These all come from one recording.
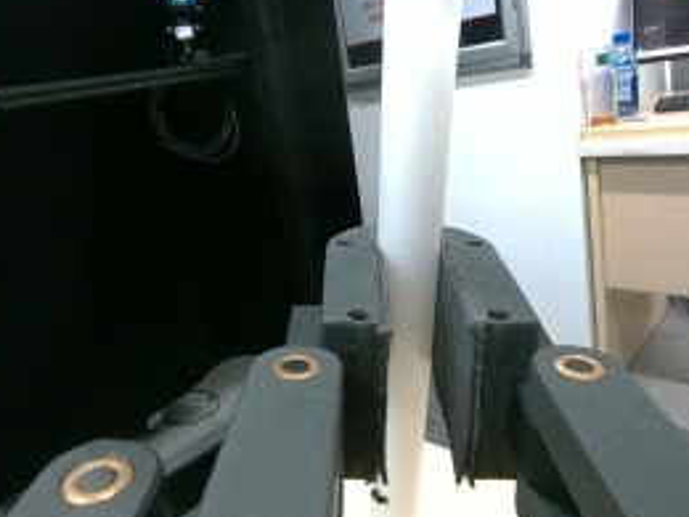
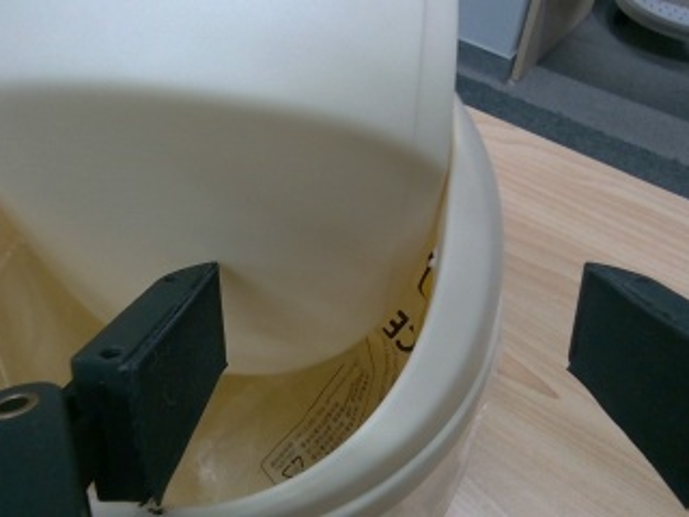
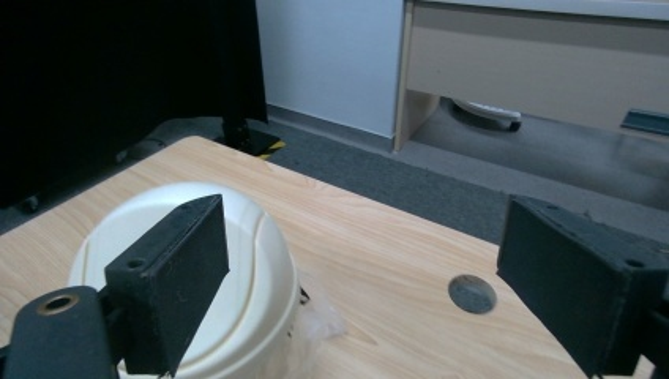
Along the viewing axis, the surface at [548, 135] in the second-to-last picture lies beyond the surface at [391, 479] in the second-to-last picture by 1.21 m.
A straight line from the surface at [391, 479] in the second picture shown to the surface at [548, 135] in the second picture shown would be 1.39 m long.
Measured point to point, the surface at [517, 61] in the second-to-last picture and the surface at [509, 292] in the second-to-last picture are 1.36 m apart.
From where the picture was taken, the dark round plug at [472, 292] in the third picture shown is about 0.37 m away.
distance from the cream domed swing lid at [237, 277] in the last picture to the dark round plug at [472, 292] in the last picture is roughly 0.28 m
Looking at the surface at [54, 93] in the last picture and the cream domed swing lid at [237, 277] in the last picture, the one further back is the surface at [54, 93] in the last picture.
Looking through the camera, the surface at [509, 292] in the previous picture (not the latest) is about 0.27 m away.
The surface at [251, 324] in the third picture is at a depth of 0.18 m.
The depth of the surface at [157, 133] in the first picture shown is 1.52 m.
